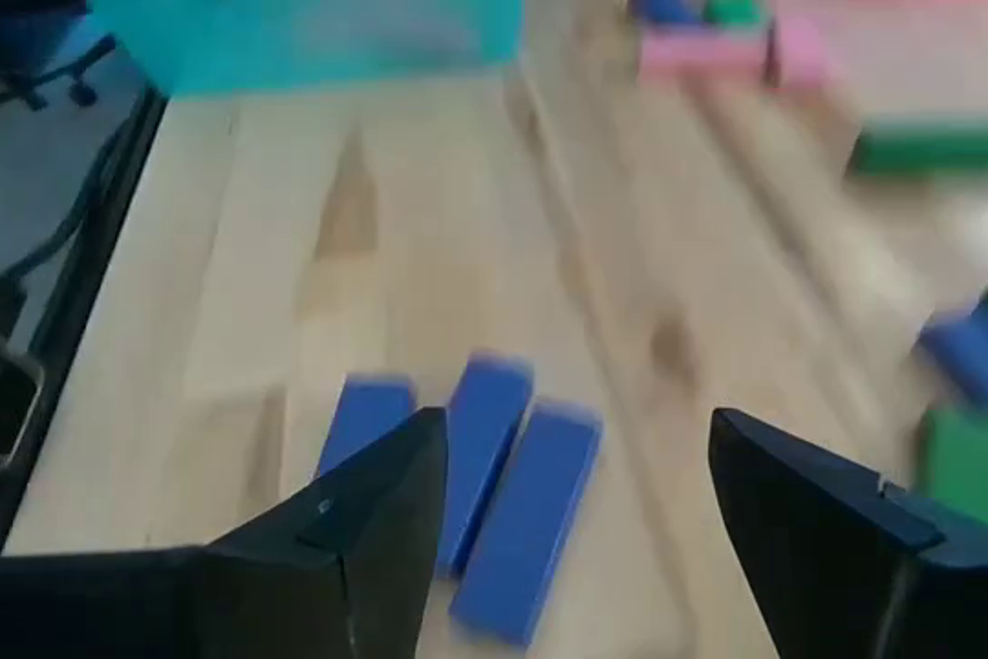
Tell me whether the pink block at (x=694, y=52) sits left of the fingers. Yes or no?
no
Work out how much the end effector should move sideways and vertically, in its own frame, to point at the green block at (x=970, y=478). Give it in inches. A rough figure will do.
Move 5 inches to the right and 2 inches down.
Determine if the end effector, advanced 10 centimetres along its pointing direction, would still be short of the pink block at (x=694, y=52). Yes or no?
yes
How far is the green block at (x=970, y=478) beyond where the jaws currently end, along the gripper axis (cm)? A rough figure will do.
Approx. 6 centimetres.
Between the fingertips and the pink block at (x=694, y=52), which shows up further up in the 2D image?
In the 2D image, the pink block at (x=694, y=52) appears further up.
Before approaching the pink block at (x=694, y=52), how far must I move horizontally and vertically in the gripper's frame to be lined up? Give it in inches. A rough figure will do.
To line the gripper up with the pink block at (x=694, y=52) in its own frame, it should move 3 inches to the right and 3 inches up.
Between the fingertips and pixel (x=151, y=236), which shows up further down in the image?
In the image, the fingertips appear further down.
